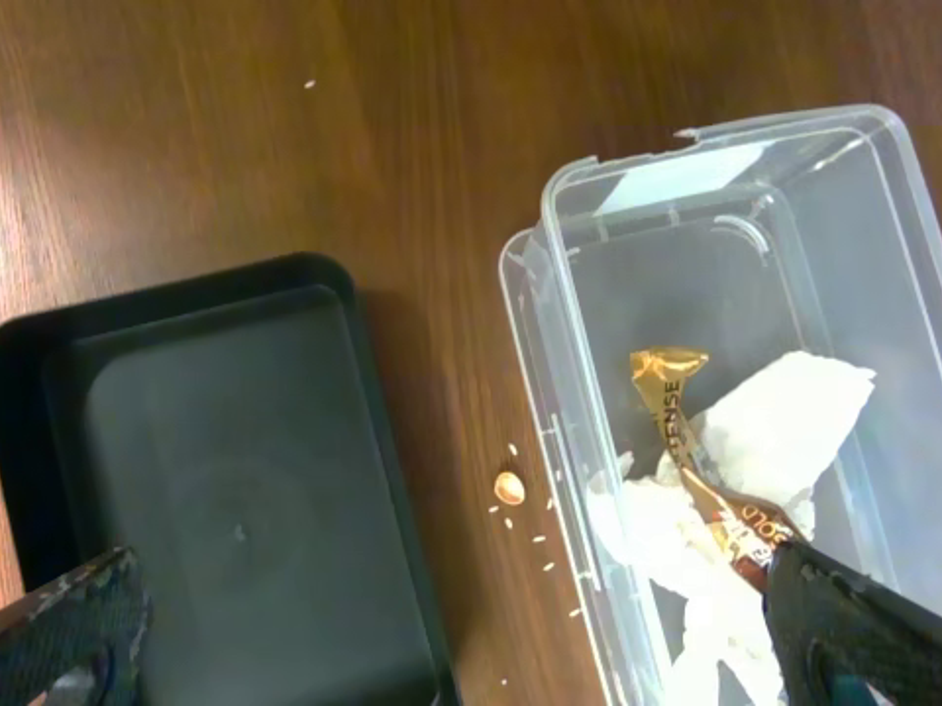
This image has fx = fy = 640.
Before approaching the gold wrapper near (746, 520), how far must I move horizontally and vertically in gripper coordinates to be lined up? 15 centimeters right, 15 centimeters down
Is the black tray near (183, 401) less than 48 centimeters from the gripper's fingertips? yes
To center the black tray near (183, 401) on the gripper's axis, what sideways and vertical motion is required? 15 centimeters left, 11 centimeters down
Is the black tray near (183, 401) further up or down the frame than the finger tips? up
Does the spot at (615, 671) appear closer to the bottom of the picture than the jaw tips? yes
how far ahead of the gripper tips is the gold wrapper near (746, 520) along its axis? approximately 19 centimeters
